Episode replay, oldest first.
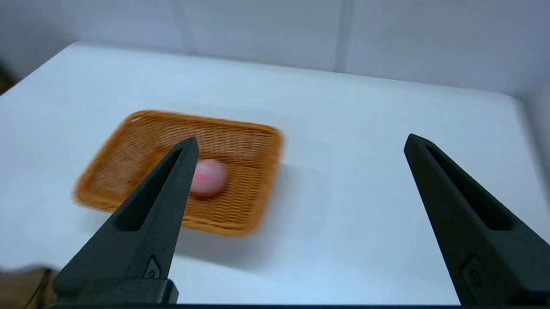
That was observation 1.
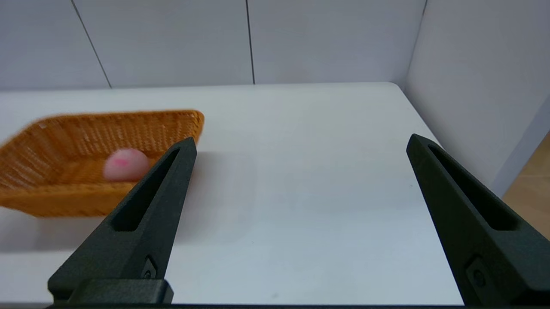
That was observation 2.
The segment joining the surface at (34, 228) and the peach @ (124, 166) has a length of 13.9 cm.
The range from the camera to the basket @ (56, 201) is 34.2 cm.
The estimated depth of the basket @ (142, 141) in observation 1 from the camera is 52.4 cm.
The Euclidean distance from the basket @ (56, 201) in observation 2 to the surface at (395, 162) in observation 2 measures 48.3 cm.
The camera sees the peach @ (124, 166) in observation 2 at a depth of 40.6 cm.
